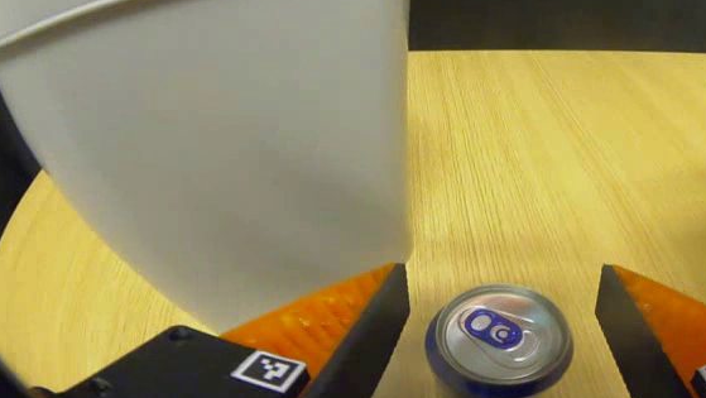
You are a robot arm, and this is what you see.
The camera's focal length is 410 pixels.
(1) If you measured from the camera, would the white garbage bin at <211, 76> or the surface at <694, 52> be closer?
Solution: the white garbage bin at <211, 76>
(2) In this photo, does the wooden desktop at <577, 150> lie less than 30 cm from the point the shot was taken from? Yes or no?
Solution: no
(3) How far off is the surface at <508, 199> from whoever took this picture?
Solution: 36.2 cm
